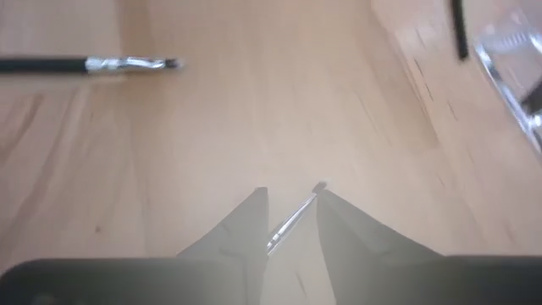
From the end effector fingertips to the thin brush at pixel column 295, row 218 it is 0.010 m.
